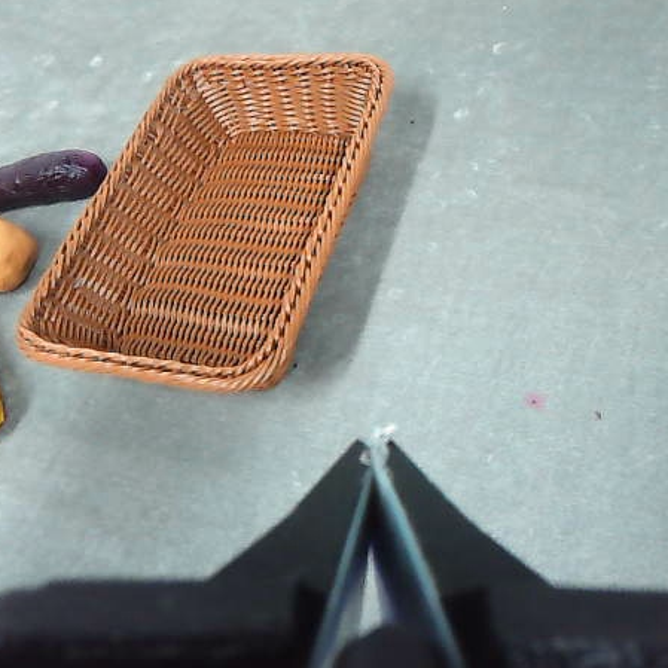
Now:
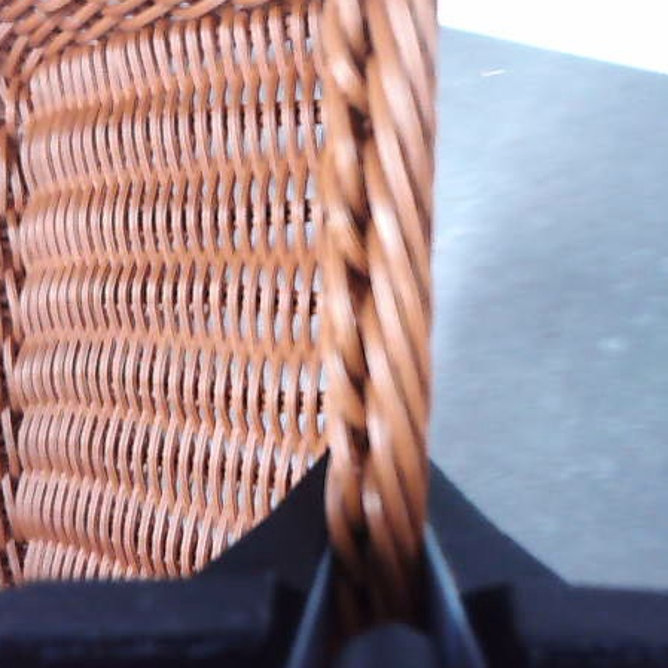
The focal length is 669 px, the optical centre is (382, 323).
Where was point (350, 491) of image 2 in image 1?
moved
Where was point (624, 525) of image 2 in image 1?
[478, 224]
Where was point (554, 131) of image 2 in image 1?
out of view
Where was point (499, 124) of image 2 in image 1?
out of view
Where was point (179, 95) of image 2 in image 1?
out of view
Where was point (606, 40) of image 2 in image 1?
out of view
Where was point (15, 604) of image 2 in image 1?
on the gripper
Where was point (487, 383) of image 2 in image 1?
hidden
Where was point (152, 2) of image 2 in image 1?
out of view
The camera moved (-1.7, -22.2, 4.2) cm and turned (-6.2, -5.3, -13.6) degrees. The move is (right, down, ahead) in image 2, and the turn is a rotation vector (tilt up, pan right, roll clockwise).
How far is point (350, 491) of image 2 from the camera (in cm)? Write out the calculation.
Match in image 1: it moved, so can't triangulate
Depth ≈ 9.0 cm
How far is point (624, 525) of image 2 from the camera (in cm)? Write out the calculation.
Match in image 1: (478, 224)
Lens distortion: small
With the camera's turn undone = (478, 224) rotated by (6.2, 5.3, 13.6) degrees = (575, 181)
Parallax in y = 181 − 525 = -344 px
Pixels from centre = 181 − 323 = -142 px
Depth = (focal length × move down − pixels from centre × move ahead) / parallax = (669 × (-22.2) − (-142) × 4.2) / (-344) = (-14851.8 − (-596.4)) / (-344) = -14255.4 / (-344) = 41.4 cm
